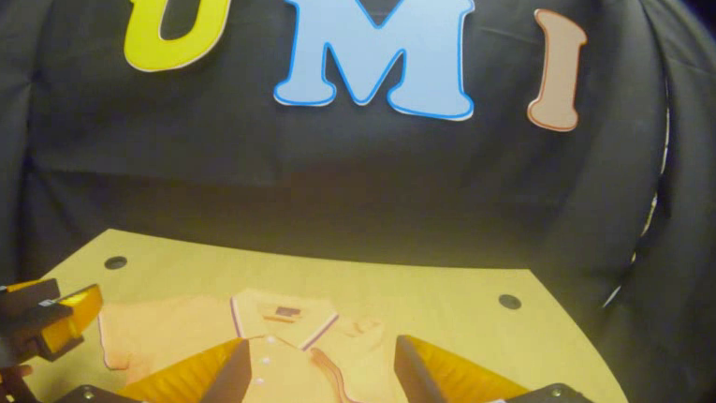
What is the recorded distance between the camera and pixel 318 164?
53.7 cm

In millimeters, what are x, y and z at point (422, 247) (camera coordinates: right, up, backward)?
(140, -111, -627)

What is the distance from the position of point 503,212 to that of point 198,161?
2.094ft

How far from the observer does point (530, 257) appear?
2.152 ft

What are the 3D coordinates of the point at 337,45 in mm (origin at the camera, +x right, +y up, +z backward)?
(-27, 308, -456)

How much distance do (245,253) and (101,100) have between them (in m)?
0.535

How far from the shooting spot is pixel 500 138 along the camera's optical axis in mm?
521

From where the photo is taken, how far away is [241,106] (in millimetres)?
494

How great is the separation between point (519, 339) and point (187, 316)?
555mm

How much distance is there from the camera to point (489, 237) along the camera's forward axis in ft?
2.047

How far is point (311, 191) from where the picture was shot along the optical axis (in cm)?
55.9

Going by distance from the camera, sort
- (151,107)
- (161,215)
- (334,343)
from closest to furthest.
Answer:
(334,343) → (151,107) → (161,215)

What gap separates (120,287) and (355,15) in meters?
0.697

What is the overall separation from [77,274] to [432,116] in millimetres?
771

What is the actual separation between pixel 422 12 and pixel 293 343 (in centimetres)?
65.1

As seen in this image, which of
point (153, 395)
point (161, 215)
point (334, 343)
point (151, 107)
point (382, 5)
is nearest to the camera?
point (153, 395)

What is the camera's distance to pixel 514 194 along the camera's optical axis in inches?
22.75

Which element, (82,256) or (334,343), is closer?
(334,343)

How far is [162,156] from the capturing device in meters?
0.515

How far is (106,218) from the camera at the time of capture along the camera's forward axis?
0.556 metres

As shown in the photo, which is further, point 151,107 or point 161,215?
point 161,215

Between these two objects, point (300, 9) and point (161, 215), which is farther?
point (161, 215)

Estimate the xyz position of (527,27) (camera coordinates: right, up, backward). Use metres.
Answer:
(0.350, 0.392, -0.425)
